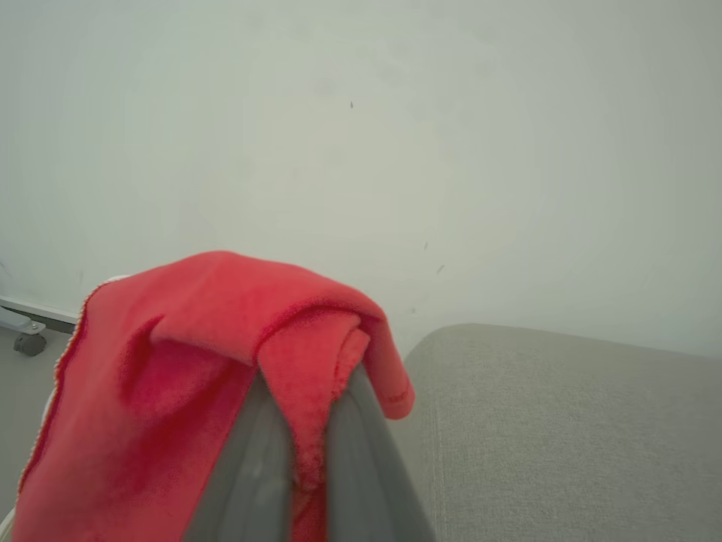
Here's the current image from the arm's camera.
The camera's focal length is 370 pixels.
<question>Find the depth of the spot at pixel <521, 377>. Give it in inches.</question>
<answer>16.0</answer>
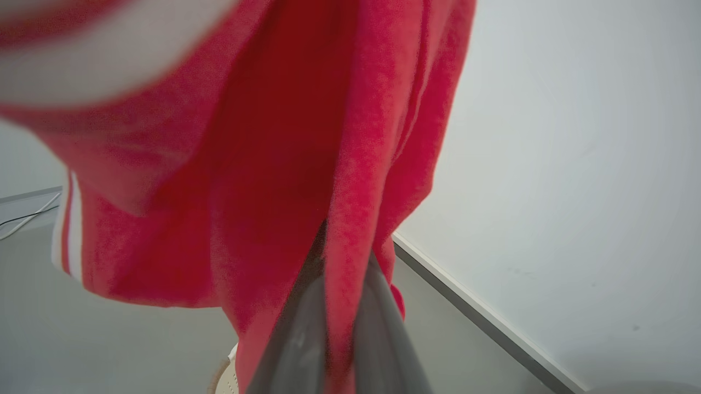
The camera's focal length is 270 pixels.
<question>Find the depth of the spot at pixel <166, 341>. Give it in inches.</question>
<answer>21.2</answer>
